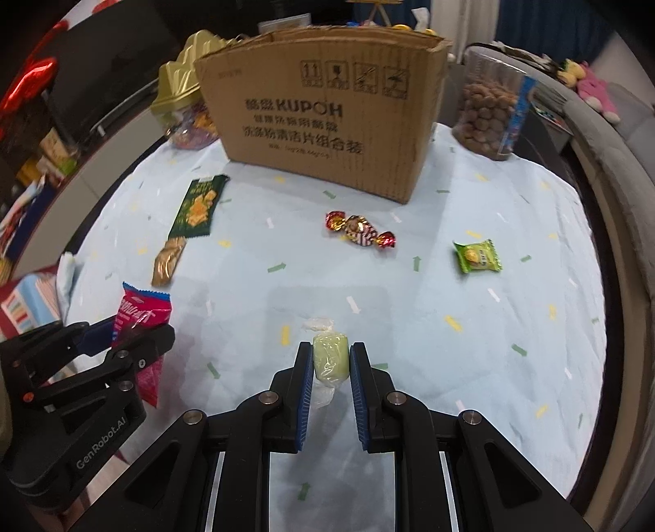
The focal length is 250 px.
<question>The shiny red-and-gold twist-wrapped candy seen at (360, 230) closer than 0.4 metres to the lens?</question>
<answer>yes</answer>
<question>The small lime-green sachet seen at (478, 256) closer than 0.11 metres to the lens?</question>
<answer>no</answer>
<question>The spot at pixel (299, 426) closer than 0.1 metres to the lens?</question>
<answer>yes</answer>
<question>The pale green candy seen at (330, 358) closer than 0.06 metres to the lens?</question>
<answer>no</answer>
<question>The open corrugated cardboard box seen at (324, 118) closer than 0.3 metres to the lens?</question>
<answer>yes</answer>
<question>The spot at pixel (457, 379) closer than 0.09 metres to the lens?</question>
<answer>no</answer>
